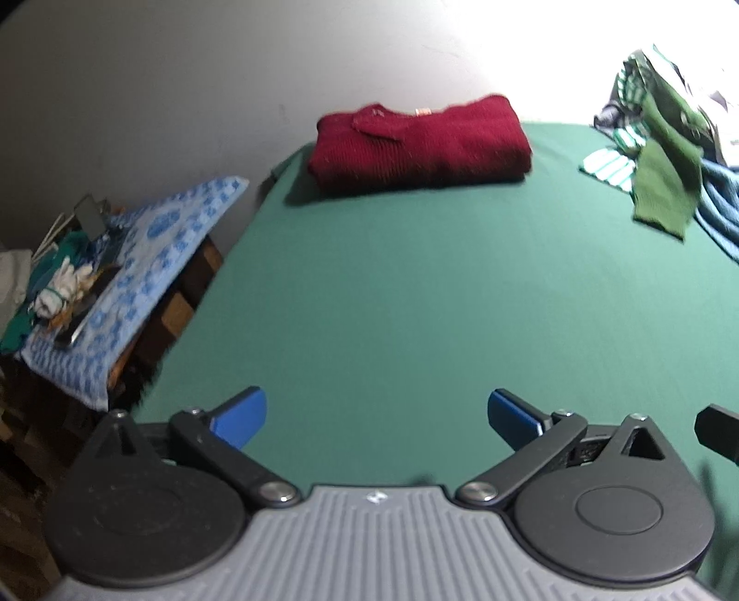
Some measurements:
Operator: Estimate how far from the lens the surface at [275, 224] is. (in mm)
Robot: 394 millimetres.
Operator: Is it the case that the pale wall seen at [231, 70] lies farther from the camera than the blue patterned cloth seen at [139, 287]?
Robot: Yes.
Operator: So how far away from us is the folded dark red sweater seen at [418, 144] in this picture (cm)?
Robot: 35.5 centimetres.
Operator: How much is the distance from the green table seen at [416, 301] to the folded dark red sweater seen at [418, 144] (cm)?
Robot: 19.5 centimetres.
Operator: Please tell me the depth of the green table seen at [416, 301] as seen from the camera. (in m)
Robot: 0.275 metres.
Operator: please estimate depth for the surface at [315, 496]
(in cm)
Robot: 5.9 centimetres.
